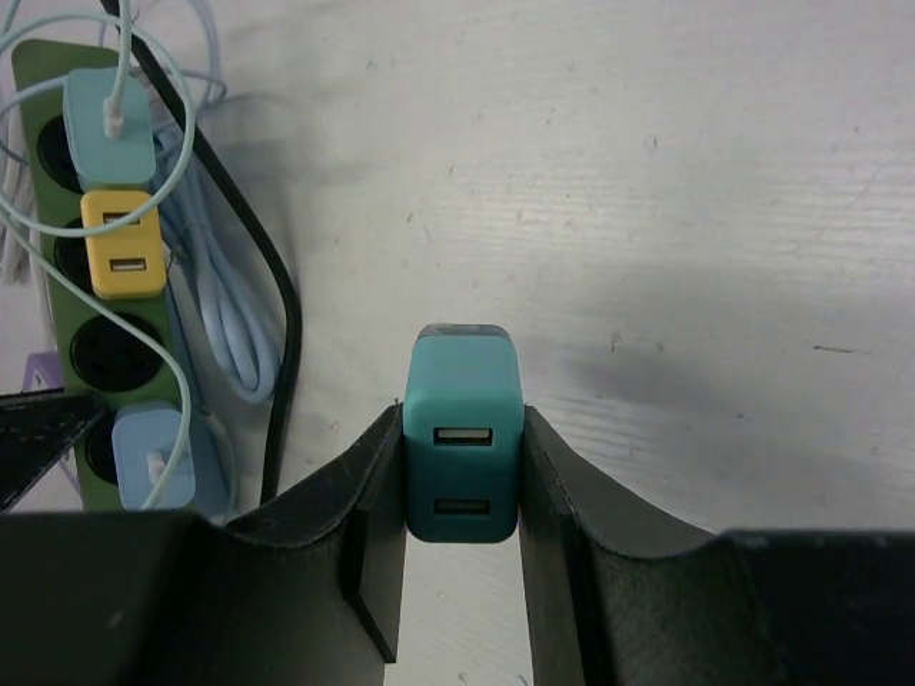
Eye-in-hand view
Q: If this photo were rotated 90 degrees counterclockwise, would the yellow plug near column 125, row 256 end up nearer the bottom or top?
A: Bottom.
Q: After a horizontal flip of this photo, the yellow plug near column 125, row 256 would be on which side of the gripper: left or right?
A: Right.
